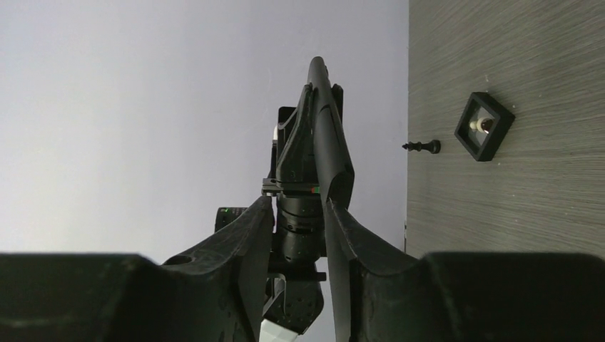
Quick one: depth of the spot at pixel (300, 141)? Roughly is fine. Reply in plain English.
About 0.24 m from the camera.

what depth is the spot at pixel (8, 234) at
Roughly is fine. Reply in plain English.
Depth: 0.66 m.

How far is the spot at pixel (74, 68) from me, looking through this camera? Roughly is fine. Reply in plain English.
The depth is 0.66 m.

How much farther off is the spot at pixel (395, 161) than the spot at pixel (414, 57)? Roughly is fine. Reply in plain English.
Close to 0.12 m.

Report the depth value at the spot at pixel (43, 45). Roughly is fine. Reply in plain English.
It's 0.65 m away.

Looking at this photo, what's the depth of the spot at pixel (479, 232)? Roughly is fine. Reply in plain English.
Around 0.43 m.

